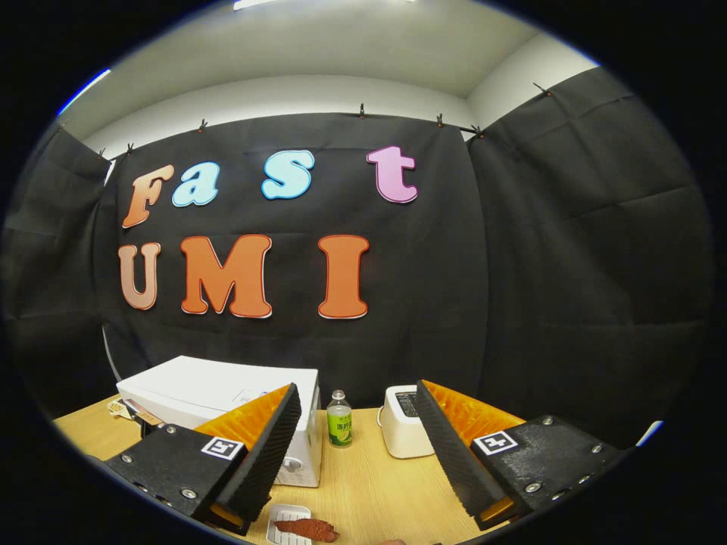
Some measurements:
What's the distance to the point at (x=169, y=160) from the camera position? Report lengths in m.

About 0.692 m.

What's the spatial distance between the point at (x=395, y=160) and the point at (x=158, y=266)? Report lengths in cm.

About 101.0 cm.

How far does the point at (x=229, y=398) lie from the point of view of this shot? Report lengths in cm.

Roughly 32.5 cm.

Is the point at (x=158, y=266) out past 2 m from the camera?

no

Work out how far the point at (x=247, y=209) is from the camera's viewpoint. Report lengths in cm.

Approximately 73.3 cm.

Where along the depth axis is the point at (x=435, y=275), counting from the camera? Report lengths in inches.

Its depth is about 31.6 in.

